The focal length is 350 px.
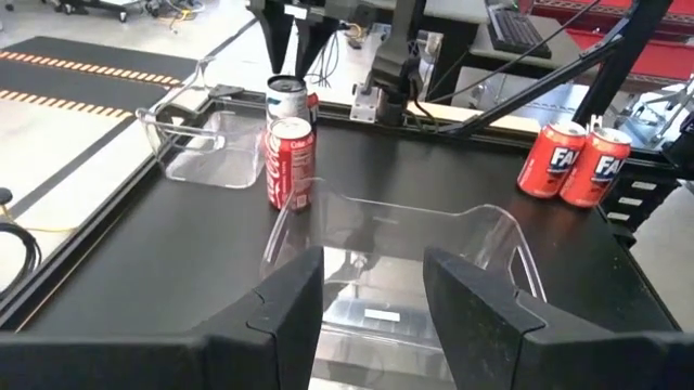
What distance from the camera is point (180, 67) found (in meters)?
2.963

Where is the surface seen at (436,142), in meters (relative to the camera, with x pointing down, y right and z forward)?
(-0.115, 0.175, 0.711)

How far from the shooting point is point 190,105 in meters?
0.679

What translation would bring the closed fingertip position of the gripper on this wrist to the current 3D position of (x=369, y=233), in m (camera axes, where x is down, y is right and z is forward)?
(0.025, 0.015, 0.350)

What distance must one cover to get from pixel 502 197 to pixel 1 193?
1533mm

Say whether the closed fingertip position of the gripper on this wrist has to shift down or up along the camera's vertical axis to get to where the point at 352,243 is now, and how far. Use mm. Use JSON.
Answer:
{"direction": "down", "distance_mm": 40}

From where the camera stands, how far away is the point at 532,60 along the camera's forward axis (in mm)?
1022

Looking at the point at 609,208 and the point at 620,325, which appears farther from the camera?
the point at 609,208

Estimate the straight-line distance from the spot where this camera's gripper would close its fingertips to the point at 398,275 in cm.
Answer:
35.2

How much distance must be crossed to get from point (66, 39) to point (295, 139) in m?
4.002

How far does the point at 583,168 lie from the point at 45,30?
14.928ft

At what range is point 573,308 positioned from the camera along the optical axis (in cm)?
43.6

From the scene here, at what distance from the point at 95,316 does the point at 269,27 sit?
370 millimetres

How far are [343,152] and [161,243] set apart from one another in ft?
1.109

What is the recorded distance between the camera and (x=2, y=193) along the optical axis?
45.80 inches

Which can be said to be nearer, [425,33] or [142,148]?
[425,33]

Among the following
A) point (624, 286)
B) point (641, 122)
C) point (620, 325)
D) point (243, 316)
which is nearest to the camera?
point (243, 316)

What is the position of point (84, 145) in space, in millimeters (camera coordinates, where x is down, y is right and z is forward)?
(-315, -1557, 2034)

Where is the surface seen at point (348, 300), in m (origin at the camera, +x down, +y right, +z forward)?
(0.119, -0.002, 0.414)

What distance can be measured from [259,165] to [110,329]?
31.4cm

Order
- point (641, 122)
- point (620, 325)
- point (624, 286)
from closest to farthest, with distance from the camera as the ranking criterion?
point (620, 325) < point (624, 286) < point (641, 122)

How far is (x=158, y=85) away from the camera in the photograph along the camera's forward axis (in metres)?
2.690

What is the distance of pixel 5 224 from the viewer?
48.87 inches

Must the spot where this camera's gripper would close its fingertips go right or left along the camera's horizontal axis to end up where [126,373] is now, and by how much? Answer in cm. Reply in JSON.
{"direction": "left", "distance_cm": 3.3}

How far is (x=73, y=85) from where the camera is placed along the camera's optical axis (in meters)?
2.568

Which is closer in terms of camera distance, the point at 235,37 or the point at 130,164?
the point at 130,164

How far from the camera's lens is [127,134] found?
2145 mm
